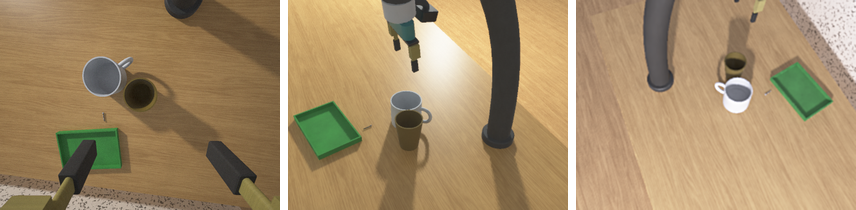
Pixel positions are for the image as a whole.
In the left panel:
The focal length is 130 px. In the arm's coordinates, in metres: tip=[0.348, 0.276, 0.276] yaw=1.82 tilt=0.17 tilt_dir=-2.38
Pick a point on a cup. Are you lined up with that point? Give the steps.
Cup: at (140, 94)
Where the gripper would land: (150, 99)
Gap right in the image ~ -0.028 m
Gap up in the image ~ 0.009 m
Image right, in the arm's axes = (cos(yaw), sin(yaw)) = (cos(1.82), sin(1.82)) = (-0.247, 0.969)
Image up, in the arm's axes = (-sin(yaw), cos(yaw)) = (-0.969, -0.247)
Move = gap right * image right + gap up * image up = -0.028 * (-0.247, 0.969) + 0.009 * (-0.969, -0.247) = (-0.002, -0.029) m
Target = tip + move = (0.348, 0.276) + (-0.002, -0.029) = (0.346, 0.247) m
Length of the move = sqrt((-0.002)**2 + (-0.029)**2) = 0.029 m
Lined up (within 0.02 m)? 0.029 >= 0.02, so no
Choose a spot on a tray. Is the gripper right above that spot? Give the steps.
Tray: at (103, 146)
Where the gripper would land: (150, 99)
Gap right in the image ~ -0.137 m
Gap up in the image ~ -0.153 m
Image right, in the arm's axes = (cos(yaw), sin(yaw)) = (cos(1.82), sin(1.82)) = (-0.247, 0.969)
Image up, in the arm's axes = (-sin(yaw), cos(yaw)) = (-0.969, -0.247)
Move = gap right * image right + gap up * image up = -0.137 * (-0.247, 0.969) + (-0.153) * (-0.969, -0.247) = (0.182, -0.095) m
Target = tip + move = (0.348, 0.276) + (0.182, -0.095) = (0.530, 0.181) m
Length of the move = sqrt(0.182**2 + (-0.095)**2) = 0.205 m
Lined up (within 0.02 m)? 0.205 >= 0.02, so no
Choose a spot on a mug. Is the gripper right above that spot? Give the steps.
Mug: at (105, 75)
Where the gripper would land: (150, 99)
Gap right in the image ~ -0.125 m
Gap up in the image ~ 0.060 m
Image right, in the arm's axes = (cos(yaw), sin(yaw)) = (cos(1.82), sin(1.82)) = (-0.247, 0.969)
Image up, in the arm's axes = (-sin(yaw), cos(yaw)) = (-0.969, -0.247)
Move = gap right * image right + gap up * image up = -0.125 * (-0.247, 0.969) + 0.060 * (-0.969, -0.247) = (-0.027, -0.136) m
Target = tip + move = (0.348, 0.276) + (-0.027, -0.136) = (0.321, 0.140) m
Length of the move = sqrt((-0.027)**2 + (-0.136)**2) = 0.139 m
Lined up (within 0.02 m)? 0.139 >= 0.02, so no
